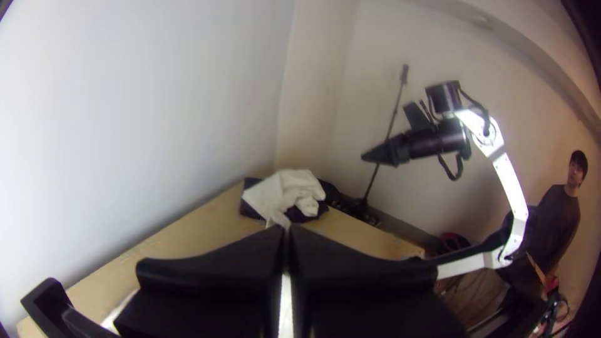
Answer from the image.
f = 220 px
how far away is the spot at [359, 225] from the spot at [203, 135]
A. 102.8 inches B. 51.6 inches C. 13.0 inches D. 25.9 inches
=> D
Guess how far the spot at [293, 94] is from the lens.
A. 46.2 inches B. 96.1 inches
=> A
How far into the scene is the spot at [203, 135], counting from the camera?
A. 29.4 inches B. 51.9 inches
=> A
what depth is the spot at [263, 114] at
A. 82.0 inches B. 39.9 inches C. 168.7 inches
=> B
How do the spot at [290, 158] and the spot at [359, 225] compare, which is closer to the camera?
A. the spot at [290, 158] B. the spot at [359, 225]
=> B
